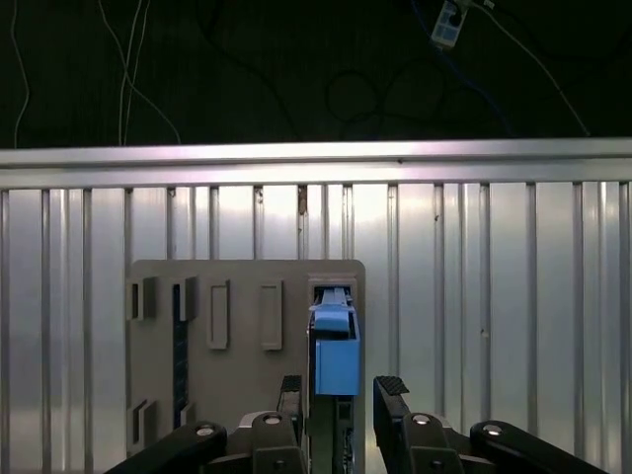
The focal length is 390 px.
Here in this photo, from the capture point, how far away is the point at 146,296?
0.331 m

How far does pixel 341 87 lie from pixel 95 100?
0.774m

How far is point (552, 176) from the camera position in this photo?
0.337m

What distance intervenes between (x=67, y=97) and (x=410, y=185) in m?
1.306

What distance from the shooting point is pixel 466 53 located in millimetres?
1153

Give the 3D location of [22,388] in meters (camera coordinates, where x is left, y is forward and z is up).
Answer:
(0.271, 0.359, -0.135)

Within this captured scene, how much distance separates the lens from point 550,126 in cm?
114.5

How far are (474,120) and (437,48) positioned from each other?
0.242 metres

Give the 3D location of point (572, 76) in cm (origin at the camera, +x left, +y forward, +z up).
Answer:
(-76.2, 114.2, 49.1)

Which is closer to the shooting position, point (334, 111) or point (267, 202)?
point (267, 202)

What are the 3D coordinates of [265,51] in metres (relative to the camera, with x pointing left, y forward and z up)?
(0.150, 1.185, 0.581)

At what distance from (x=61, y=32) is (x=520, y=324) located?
1.525m

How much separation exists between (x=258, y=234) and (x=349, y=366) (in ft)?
0.631

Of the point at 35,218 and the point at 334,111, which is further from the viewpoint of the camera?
the point at 334,111

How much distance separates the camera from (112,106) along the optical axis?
3.996 ft

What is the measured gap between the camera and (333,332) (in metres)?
0.188

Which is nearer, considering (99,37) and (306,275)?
(306,275)

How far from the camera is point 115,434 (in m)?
0.354

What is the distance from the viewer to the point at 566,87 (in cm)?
114.3

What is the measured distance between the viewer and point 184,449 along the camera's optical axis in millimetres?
126
